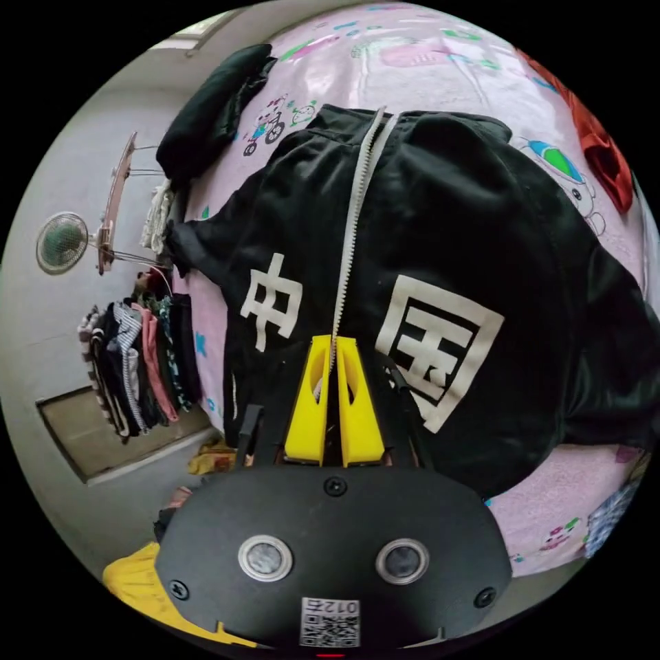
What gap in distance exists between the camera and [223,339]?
418mm

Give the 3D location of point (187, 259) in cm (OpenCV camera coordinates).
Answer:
(-36.3, -19.0, 38.3)

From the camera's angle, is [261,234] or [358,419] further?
[261,234]

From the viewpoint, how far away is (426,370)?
15.9 cm

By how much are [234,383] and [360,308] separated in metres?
0.320

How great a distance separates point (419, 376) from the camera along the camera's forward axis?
0.542 feet

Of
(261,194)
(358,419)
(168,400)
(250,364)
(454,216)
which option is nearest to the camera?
(358,419)

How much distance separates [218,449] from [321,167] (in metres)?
2.140

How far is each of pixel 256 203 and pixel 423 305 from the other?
0.804 feet

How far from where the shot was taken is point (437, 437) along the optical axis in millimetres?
160

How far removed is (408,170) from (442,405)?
20.8 centimetres

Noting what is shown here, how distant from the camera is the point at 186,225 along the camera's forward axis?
0.372 m

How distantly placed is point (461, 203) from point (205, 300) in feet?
1.852

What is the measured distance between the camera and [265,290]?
0.250 meters

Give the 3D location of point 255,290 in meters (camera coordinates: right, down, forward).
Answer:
(-0.111, -0.065, 0.263)

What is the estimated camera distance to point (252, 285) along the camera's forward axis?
0.264m

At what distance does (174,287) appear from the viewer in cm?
65.1

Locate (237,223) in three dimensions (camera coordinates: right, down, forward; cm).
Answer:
(-15.1, -17.9, 25.7)

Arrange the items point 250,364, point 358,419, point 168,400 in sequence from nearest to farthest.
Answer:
point 358,419 → point 250,364 → point 168,400

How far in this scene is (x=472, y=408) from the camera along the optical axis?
136 millimetres

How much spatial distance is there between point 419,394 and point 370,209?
0.178 meters

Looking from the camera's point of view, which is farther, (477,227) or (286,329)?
(286,329)

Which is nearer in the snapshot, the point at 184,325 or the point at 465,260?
the point at 465,260
